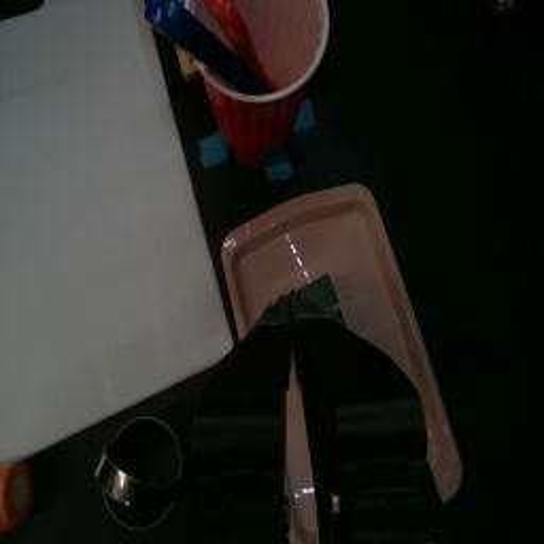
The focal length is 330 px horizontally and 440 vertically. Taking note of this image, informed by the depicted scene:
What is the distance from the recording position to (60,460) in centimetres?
26.8

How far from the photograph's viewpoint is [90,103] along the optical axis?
333 mm

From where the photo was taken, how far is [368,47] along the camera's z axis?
0.37 metres

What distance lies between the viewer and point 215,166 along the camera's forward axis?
330 mm

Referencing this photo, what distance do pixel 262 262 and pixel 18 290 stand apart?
217mm

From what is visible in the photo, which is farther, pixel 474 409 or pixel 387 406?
pixel 474 409

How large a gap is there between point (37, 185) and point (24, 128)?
0.05 meters

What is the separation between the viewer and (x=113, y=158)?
322mm

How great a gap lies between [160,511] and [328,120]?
1.015 ft

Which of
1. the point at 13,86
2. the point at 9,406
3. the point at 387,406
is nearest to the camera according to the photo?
the point at 387,406

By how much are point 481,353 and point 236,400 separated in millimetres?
310

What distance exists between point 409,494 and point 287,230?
263 mm

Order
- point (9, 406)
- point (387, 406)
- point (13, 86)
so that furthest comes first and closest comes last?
1. point (13, 86)
2. point (9, 406)
3. point (387, 406)

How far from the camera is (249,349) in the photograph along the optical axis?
96 millimetres

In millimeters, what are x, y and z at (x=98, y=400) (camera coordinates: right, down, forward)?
(-148, 81, 278)

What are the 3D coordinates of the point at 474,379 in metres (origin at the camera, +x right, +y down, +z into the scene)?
(0.184, 0.073, 0.302)

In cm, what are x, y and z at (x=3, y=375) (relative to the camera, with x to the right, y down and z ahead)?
(-22.7, 6.4, 27.5)

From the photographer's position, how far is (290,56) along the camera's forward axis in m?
0.30

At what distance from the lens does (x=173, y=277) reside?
0.30m

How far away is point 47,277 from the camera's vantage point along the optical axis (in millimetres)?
294

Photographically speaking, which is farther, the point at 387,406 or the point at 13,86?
the point at 13,86

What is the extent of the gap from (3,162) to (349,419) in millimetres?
380

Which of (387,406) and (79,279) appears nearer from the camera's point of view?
(387,406)
